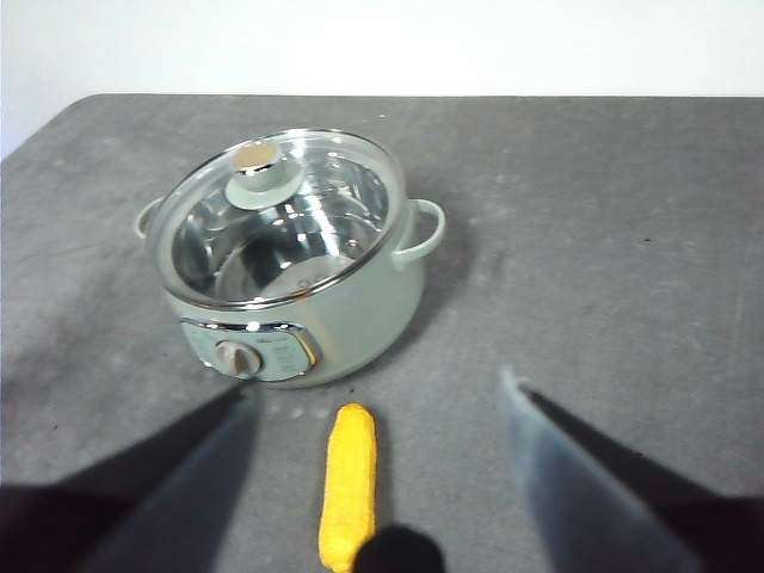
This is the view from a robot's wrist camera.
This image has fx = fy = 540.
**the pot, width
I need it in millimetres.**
I'd say 226 millimeters.

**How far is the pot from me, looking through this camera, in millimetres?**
441 millimeters or so.

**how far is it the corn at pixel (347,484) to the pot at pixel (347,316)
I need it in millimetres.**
About 129 millimeters.

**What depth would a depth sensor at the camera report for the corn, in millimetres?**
Around 409 millimeters.

